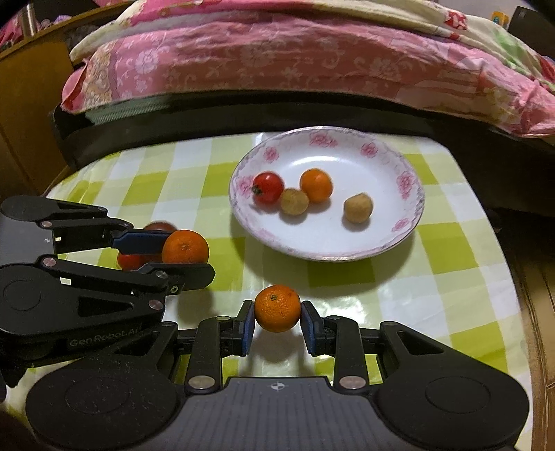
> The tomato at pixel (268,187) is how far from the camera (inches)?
Close to 9.0 inches.
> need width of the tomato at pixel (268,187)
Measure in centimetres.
Just about 2.6 centimetres.
